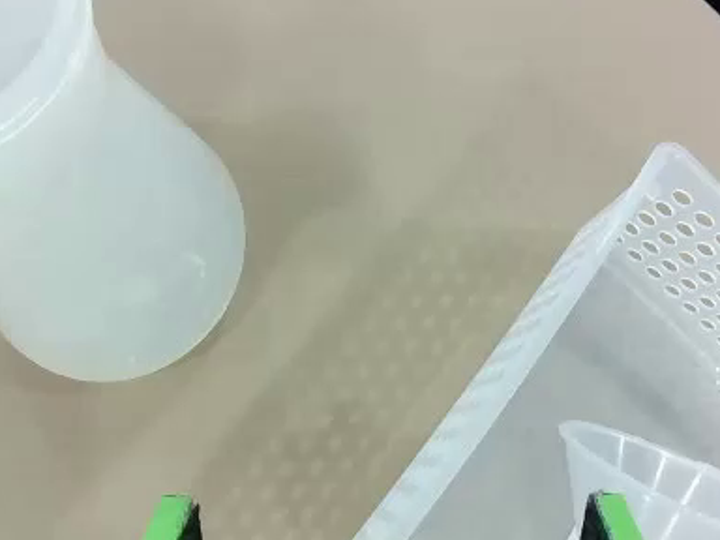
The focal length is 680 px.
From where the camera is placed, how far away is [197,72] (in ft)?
0.92

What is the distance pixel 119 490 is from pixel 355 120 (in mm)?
178

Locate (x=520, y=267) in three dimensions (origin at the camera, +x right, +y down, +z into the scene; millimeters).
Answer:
(68, -2, 283)

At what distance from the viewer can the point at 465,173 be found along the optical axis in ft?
0.94

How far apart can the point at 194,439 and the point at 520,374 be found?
0.414ft

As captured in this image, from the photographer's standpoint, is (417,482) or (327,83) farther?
(327,83)

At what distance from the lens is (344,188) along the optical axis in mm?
278

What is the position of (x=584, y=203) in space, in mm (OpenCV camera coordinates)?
(101, -31, 295)

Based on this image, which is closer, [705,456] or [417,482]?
[417,482]

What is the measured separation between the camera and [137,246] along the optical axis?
0.17m

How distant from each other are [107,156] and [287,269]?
0.442 ft

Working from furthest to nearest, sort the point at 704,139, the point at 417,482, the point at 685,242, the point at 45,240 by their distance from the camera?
the point at 704,139 → the point at 685,242 → the point at 417,482 → the point at 45,240

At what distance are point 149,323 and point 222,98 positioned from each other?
0.11 m

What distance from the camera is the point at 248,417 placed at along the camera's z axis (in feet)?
0.83

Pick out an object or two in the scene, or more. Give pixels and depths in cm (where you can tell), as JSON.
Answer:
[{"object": "clear funnel", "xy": [672, 505]}, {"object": "flask", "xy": [55, 177], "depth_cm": 12.3}]

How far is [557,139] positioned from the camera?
0.30 meters

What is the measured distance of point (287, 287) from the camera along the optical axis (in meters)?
0.27

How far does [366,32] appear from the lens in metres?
0.29
